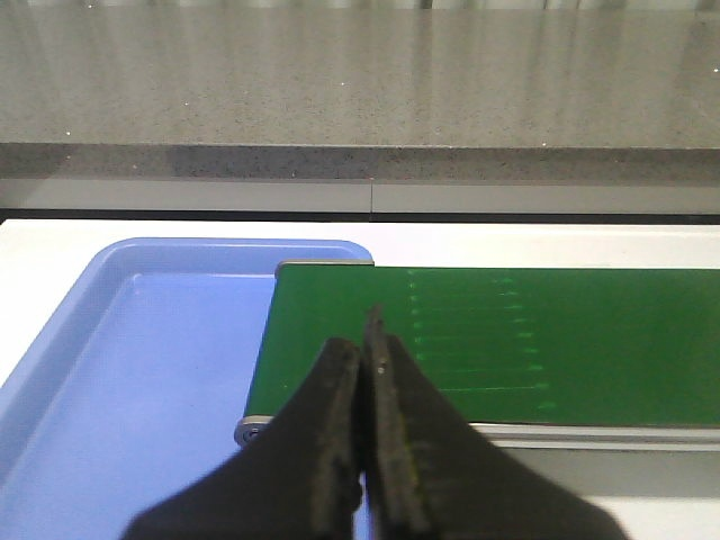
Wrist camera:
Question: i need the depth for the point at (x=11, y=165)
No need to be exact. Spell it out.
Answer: Five hundred ninety-one millimetres

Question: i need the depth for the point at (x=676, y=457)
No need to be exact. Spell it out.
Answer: Three hundred thirty-seven millimetres

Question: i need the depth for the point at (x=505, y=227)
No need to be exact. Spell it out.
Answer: Six hundred eight millimetres

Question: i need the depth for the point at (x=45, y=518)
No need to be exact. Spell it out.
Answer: Three hundred forty millimetres

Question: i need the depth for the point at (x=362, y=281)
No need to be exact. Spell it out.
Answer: Four hundred twenty-seven millimetres

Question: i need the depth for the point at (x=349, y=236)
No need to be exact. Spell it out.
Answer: Five hundred ninety-seven millimetres

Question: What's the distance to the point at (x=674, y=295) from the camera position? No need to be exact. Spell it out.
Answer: Four hundred nine millimetres

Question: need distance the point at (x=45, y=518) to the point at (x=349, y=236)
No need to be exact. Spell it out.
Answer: Three hundred sixty millimetres

